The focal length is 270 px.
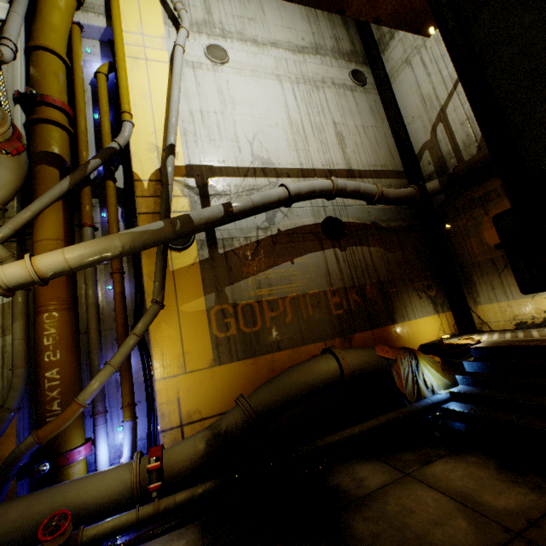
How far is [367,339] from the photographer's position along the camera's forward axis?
801 centimetres

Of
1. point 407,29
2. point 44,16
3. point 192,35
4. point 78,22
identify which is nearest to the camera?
point 407,29

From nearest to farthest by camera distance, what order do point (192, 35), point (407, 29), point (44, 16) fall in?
1. point (407, 29)
2. point (44, 16)
3. point (192, 35)

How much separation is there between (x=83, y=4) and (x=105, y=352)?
955 centimetres

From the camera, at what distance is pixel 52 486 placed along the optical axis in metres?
4.40

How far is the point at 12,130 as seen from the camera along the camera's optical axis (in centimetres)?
486

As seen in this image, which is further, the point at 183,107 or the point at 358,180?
the point at 358,180

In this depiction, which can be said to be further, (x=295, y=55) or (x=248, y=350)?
(x=295, y=55)

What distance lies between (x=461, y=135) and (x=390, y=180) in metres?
2.36

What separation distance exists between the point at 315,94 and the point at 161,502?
1210cm

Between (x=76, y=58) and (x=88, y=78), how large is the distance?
0.49m

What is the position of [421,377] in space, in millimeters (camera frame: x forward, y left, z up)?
(6770, -3670, -2591)

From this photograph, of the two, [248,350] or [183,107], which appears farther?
[183,107]

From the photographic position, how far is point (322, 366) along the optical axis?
239 inches

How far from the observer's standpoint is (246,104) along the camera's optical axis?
888 centimetres

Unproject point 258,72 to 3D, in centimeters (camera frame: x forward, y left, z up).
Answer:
(940, 51, 689)

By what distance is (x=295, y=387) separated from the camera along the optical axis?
5.70 metres

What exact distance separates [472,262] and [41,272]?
36.7 feet

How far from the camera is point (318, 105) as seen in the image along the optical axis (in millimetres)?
9914

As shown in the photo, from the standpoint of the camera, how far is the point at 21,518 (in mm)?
3984

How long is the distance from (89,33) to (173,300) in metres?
8.46

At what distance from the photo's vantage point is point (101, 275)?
21.8 ft

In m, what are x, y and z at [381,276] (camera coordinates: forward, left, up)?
(8.78, -3.50, -0.12)
